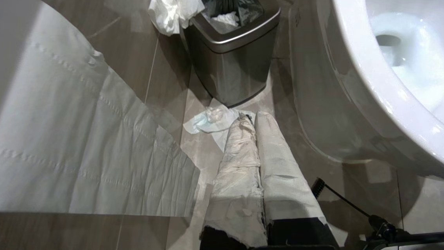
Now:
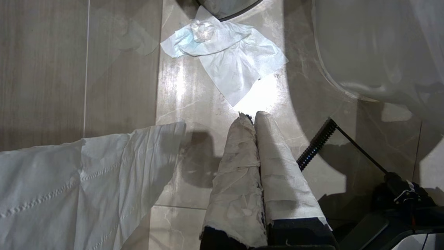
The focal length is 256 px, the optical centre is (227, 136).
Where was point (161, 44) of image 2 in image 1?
[183, 124]
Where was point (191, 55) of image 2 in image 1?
[205, 132]
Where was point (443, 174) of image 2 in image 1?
[430, 227]
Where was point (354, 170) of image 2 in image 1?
[347, 224]
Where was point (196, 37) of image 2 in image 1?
[209, 119]
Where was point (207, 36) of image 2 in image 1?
[217, 118]
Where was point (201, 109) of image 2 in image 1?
[212, 172]
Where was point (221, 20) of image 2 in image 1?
[228, 107]
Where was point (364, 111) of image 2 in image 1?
[346, 172]
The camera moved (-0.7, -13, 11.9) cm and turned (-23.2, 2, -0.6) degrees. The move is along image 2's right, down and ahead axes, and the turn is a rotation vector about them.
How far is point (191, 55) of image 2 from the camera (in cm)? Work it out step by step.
In image 1: (205, 132)
Lens distortion: small
Corrected for the turn = (205, 132) rotated by (23.2, -2, 0.6) degrees = (194, 21)
Disparity in y = 21 - 55 = -34 px
Pixels from centre = 21 - 136 = -115 px
Depth = (focal length × move down - pixels from centre × move ahead) / disparity = (256 × (-13) - (-115) × 11.9) / (-34) = (-3328 - (-1368.5)) / (-34) = -1959.5 / (-34) = 57.6 cm
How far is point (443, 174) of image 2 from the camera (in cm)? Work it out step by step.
In image 1: (430, 227)
Lens distortion: small
Corrected for the turn = (430, 227) rotated by (23.2, -2, 0.6) degrees = (405, 121)
Disparity in y = 121 - 174 = -53 px
Pixels from centre = 121 - 136 = -15 px
Depth = (focal length × move down - pixels from centre × move ahead) / disparity = (256 × (-13) - (-15) × 11.9) / (-53) = (-3328 - (-178.5)) / (-53) = -3149.5 / (-53) = 59.4 cm
